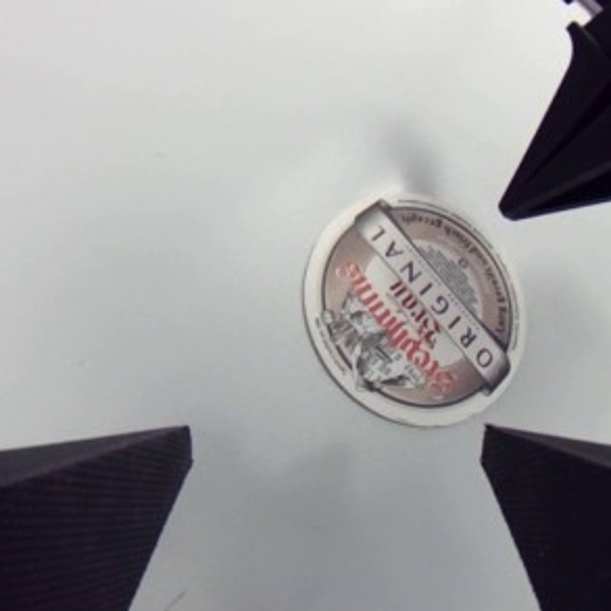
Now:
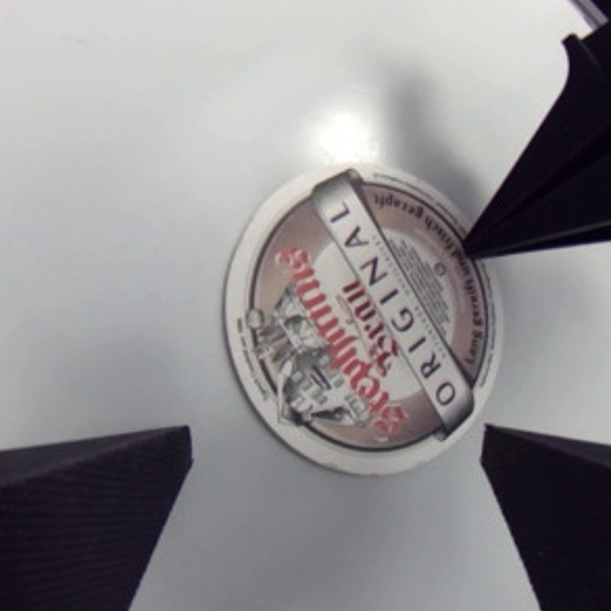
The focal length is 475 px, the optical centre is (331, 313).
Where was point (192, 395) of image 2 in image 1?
[281, 378]
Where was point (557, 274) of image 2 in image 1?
[567, 256]
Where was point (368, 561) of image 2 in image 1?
[439, 502]
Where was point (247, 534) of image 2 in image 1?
[338, 482]
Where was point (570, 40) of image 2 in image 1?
moved
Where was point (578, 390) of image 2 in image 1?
[603, 350]
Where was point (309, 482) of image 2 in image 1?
[383, 436]
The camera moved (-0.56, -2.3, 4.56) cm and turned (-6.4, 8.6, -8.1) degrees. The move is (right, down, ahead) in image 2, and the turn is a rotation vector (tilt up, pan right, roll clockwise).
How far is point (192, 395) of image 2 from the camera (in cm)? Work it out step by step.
Same point in image 1: (281, 378)
Lens distortion: small
Without the rotation = (281, 378) rotated by (6.4, -8.6, 8.1) degrees = (203, 313)
Parallax in y = 313 − 395 = -82 px
Pixels from centre = 313 − 313 = 0 px
Depth = (focal length × move down − pixels from centre × move ahead) / parallax = (475 × (-2.3) − 0 × 4.56) / (-82) = (-1092.5 − 0) / (-82) = -1092.5 / (-82) = 13.3 cm
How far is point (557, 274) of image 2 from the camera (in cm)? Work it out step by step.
Same point in image 1: (567, 256)
Lens distortion: too large to triangulate
Depth by eye ≈ 18.8 cm
